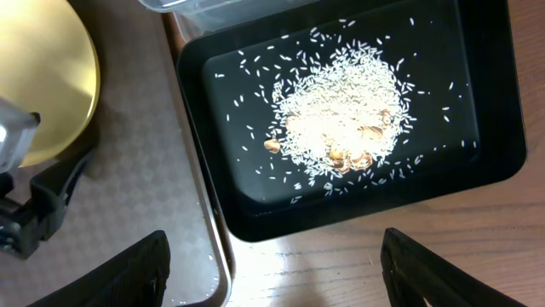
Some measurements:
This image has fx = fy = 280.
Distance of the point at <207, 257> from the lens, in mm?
around 302mm
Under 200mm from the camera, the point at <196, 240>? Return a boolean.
false
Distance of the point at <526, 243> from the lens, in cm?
around 29.3cm
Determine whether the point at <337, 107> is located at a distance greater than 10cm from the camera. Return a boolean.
true
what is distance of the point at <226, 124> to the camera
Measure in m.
around 0.278m
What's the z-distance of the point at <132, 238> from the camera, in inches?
around 11.9in
